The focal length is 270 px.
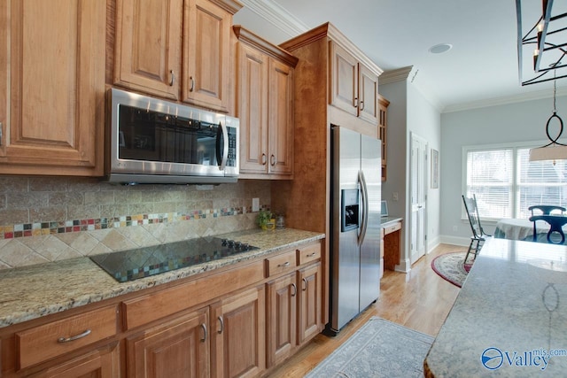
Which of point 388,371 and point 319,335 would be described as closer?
point 388,371

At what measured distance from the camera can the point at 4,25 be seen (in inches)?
43.0

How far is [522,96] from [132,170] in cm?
682

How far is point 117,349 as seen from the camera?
1.15 meters

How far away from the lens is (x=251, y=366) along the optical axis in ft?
5.63

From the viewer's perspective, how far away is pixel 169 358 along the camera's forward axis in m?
1.31

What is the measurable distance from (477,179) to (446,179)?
1.80 feet

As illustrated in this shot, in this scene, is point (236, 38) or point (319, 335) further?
point (319, 335)

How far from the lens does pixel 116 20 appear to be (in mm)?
1392

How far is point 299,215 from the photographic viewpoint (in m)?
2.46

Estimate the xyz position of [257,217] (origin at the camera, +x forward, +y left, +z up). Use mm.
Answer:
(2557, 244, -265)

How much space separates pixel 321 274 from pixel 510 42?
3.73 m

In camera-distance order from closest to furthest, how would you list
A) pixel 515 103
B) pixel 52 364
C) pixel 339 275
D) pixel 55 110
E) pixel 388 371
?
pixel 52 364 < pixel 55 110 < pixel 388 371 < pixel 339 275 < pixel 515 103

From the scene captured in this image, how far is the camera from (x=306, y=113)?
239 centimetres

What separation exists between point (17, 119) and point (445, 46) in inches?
168

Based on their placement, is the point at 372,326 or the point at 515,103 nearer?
the point at 372,326

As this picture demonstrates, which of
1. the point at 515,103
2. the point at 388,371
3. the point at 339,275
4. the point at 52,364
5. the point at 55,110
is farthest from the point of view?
the point at 515,103

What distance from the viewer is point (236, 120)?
6.24 feet

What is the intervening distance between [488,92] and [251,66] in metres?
5.26

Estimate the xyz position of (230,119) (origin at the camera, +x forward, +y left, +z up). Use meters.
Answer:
(1.87, 0.36, 0.47)

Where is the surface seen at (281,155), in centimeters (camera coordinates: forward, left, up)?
(235, 2, 29)

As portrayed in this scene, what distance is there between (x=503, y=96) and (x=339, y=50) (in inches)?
193

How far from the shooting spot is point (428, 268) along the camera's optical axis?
4328mm
